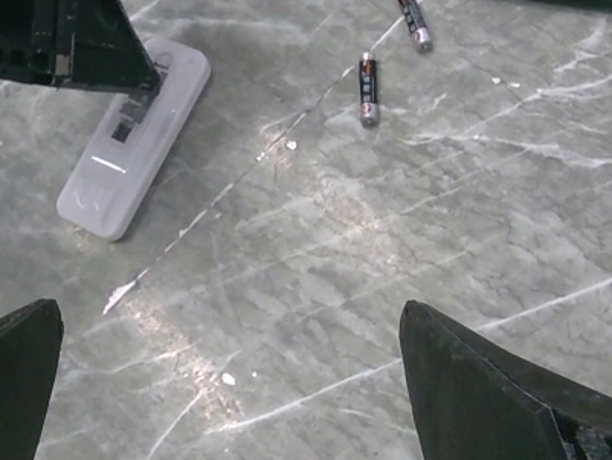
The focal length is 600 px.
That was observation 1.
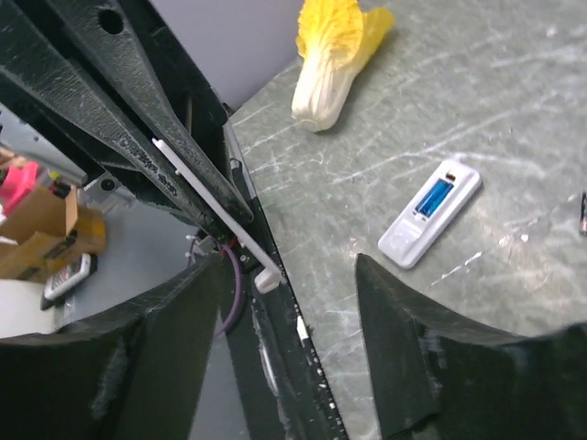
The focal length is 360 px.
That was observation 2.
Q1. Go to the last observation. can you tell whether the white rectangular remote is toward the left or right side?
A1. right

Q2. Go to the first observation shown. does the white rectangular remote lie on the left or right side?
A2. left

